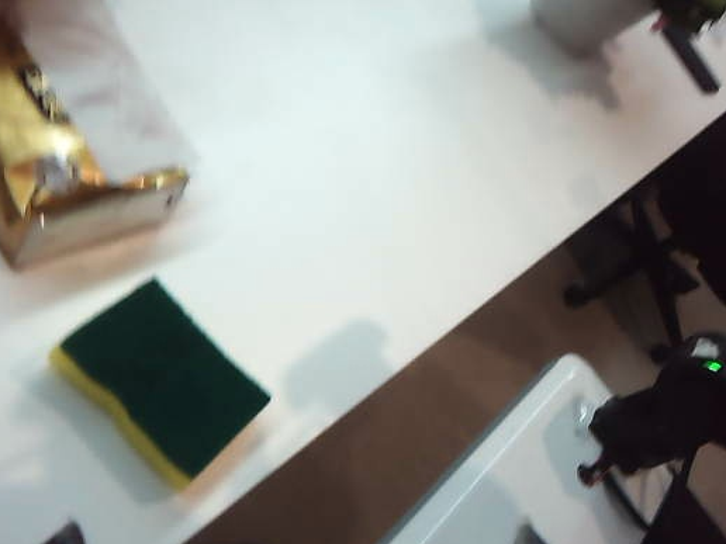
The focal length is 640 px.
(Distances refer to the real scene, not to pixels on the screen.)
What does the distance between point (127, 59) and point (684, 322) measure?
2394mm

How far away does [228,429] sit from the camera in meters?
0.353

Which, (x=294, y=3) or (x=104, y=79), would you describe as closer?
(x=104, y=79)

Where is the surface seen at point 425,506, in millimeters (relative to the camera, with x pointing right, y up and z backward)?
(44, -166, -446)

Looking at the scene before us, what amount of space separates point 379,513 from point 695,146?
1.337m

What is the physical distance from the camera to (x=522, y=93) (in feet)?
2.591

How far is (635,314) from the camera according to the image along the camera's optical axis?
88.33 inches

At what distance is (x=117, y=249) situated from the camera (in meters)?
0.401

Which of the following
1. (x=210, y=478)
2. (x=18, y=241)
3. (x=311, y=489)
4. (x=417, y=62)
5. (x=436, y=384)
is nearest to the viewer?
(x=18, y=241)

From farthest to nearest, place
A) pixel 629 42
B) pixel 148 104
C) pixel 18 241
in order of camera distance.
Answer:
pixel 629 42
pixel 148 104
pixel 18 241

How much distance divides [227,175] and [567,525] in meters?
0.380

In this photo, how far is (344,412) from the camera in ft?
1.434

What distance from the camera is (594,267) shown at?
7.295ft

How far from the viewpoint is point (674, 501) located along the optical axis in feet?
1.879

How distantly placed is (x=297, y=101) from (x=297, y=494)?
91.0 centimetres

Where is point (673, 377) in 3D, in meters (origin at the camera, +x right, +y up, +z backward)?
(0.237, -0.081, -0.490)

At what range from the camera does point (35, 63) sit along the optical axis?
356 millimetres

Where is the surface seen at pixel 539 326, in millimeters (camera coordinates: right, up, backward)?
(532, -166, -1924)

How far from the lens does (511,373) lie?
1.766 metres

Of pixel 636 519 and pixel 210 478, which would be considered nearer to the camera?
pixel 210 478

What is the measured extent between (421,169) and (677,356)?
274 millimetres

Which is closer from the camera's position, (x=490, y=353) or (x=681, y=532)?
(x=681, y=532)

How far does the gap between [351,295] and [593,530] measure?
0.905 feet
